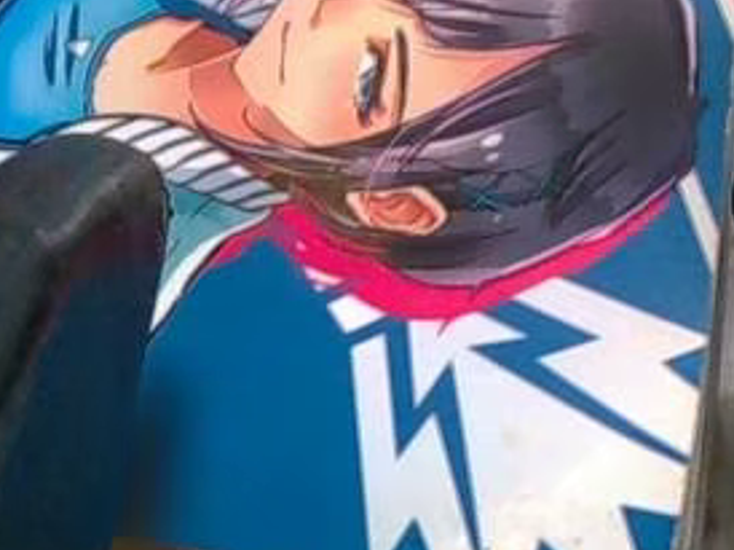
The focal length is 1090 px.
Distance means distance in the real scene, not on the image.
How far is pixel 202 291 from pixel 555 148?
0.126ft

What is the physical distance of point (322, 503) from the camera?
3.87 inches

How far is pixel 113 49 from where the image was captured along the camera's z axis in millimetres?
126

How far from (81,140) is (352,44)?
0.035 m

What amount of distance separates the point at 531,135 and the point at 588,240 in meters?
0.013

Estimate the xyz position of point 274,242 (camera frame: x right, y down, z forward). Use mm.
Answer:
(-9, -3, 111)

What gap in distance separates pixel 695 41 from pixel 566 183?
0.020 meters

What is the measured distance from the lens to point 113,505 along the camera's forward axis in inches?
3.70

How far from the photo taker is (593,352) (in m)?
0.096

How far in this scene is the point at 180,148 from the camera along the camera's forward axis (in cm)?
11.8

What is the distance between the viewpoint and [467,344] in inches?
3.94

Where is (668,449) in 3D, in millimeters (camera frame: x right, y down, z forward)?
(26, 15, 91)

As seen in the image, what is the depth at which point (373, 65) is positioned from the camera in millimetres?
114

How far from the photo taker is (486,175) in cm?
10.6

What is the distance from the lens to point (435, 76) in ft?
0.365

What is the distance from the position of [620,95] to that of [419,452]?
40 mm

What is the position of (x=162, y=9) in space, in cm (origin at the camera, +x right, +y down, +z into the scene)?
(-2.4, -3.1, 12.6)

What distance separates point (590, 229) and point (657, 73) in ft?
0.059
